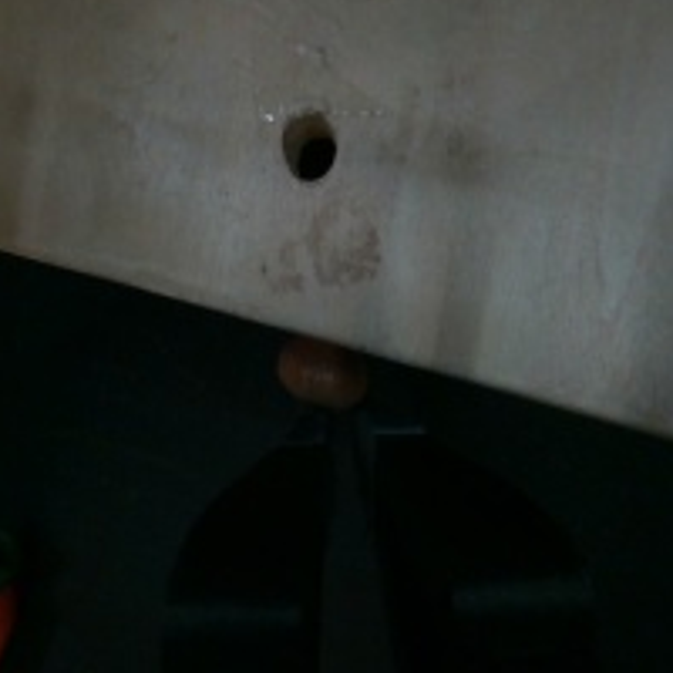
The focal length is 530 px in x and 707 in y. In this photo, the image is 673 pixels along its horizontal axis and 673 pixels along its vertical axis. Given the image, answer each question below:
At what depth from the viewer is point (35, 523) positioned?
7.93 inches

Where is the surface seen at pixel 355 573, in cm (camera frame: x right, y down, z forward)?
(0.6, 6.2, 18.3)

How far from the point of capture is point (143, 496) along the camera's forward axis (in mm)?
195

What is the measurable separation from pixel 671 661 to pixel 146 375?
192 millimetres

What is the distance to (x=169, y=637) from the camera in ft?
0.225

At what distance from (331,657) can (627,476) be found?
0.109 m

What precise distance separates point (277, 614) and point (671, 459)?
15.4cm

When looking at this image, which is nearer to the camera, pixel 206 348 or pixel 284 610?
pixel 284 610

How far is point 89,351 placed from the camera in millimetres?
200

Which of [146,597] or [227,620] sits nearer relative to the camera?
[227,620]

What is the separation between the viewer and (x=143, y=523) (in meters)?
0.195

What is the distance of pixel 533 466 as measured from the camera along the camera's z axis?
6.96 inches

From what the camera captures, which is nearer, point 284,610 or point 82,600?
point 284,610

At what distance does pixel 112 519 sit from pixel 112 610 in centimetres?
2.6

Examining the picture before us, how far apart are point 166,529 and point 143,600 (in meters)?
0.023

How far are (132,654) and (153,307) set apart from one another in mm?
99

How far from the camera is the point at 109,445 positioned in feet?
0.648

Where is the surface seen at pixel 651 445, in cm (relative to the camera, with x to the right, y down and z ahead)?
(10.1, 2.6, 17.2)

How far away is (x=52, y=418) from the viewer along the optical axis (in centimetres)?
20.1

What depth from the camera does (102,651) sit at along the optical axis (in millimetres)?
196

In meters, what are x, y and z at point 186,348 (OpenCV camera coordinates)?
(-0.055, 0.003, 0.194)
